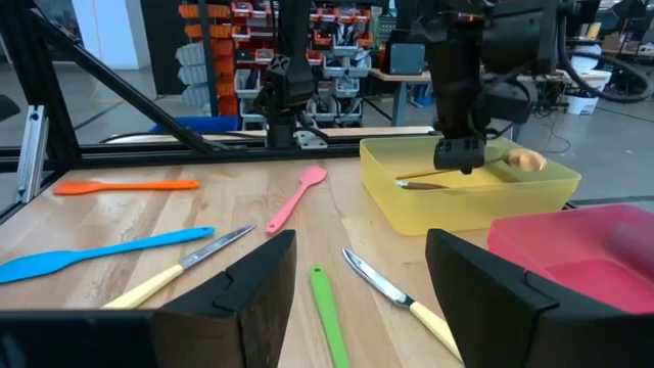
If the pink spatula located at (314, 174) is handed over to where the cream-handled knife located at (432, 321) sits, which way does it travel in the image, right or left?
Right
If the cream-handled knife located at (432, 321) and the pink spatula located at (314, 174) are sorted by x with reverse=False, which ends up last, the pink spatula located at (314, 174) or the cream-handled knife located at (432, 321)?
The cream-handled knife
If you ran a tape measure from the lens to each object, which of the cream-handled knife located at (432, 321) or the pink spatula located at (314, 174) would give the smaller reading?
The cream-handled knife
